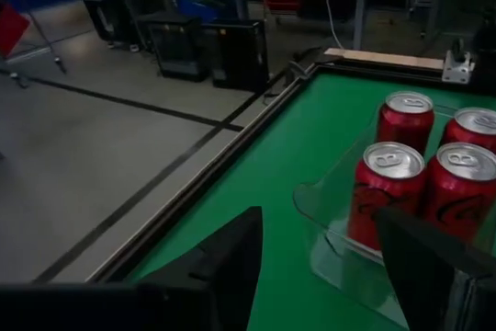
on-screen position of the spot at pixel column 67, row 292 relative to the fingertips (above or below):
below
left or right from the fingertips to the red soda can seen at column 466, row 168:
right
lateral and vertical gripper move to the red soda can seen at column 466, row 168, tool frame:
14.5 centimeters to the right, then 3.4 centimeters down
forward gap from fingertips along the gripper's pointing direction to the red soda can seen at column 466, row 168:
14.9 centimeters
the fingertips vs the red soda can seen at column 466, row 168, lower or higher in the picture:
lower
